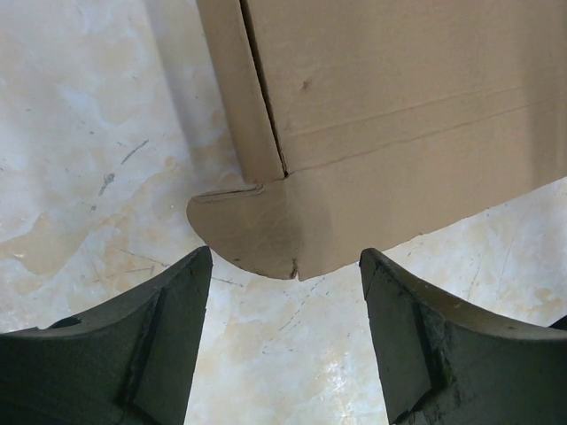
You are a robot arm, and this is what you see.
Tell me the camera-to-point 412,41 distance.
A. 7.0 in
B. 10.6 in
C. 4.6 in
A. 7.0 in
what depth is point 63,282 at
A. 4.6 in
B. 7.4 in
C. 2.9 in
B. 7.4 in
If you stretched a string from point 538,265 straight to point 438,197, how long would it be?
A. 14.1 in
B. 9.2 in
B. 9.2 in
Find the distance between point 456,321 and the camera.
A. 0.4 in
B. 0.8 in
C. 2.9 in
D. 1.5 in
C. 2.9 in
